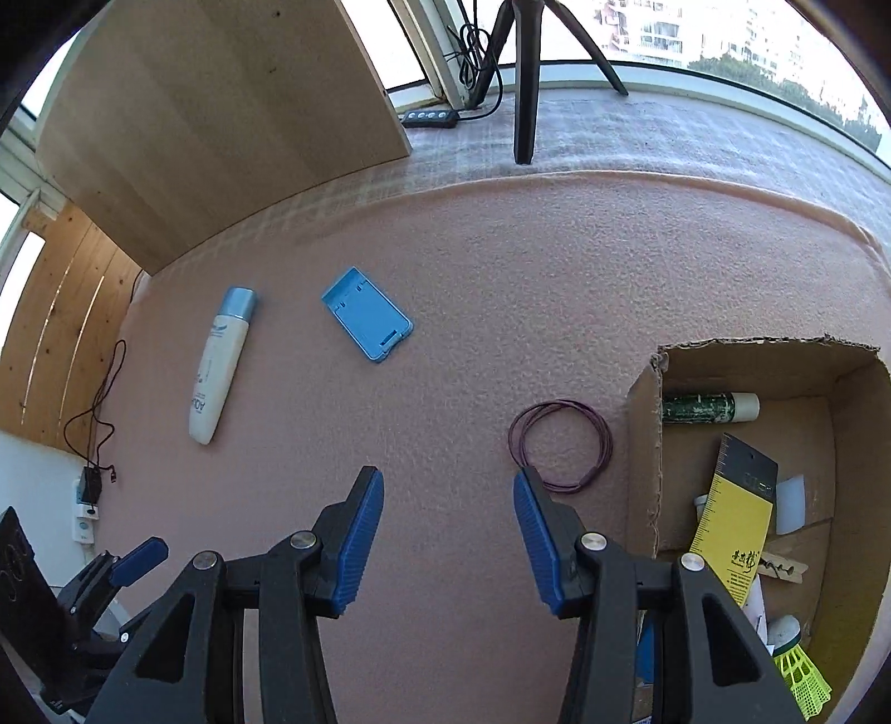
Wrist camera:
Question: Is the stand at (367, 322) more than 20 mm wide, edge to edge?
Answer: yes

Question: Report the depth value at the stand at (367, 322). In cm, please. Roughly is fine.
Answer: Maybe 23 cm.

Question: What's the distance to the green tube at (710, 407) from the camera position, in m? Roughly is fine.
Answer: Roughly 0.13 m.

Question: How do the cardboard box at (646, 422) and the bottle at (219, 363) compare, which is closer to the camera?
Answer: That's the cardboard box.

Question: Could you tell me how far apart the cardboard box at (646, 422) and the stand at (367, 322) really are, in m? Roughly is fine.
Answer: Around 0.18 m, point to point.

